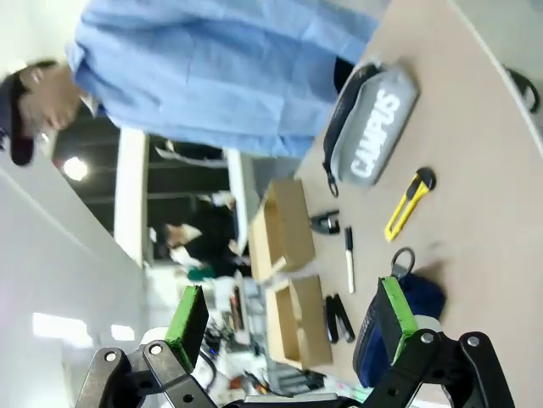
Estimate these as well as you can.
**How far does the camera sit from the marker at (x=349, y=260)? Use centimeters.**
62.0 centimeters.

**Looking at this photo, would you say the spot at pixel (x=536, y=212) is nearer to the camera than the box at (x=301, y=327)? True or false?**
True.

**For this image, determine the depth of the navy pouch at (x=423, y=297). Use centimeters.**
35.0 centimeters.

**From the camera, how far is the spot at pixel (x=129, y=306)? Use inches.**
186.7 inches.

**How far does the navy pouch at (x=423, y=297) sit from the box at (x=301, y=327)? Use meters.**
0.452 meters.

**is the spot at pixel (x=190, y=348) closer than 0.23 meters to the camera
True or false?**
True.

